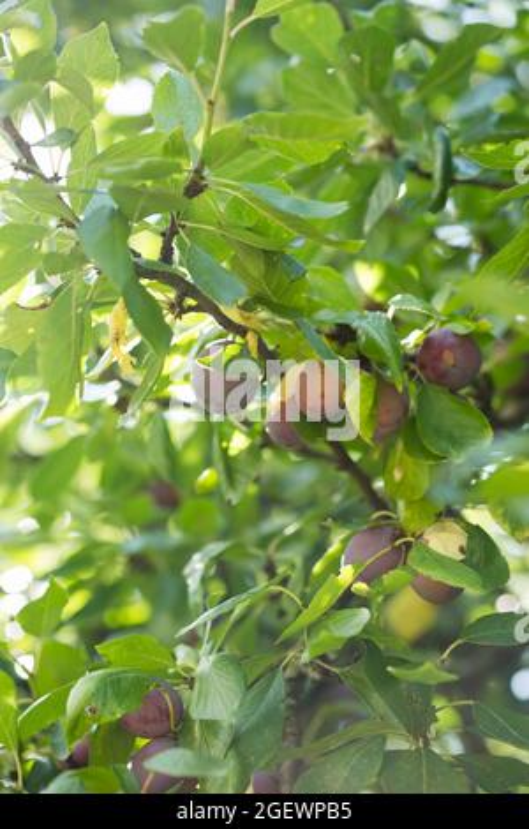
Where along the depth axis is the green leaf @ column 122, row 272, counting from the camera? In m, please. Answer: 0.889 meters
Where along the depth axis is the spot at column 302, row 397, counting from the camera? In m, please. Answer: 1.027 meters
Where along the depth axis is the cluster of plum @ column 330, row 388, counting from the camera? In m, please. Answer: 1.022 meters
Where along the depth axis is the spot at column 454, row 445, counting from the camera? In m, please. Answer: 1.012 meters
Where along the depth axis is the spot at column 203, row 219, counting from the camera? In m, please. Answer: 0.955 meters
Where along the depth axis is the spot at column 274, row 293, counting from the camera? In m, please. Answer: 0.988 meters
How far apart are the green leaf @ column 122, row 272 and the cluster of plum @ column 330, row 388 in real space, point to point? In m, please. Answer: 0.173 meters
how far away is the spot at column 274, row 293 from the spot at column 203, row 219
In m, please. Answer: 0.058 meters
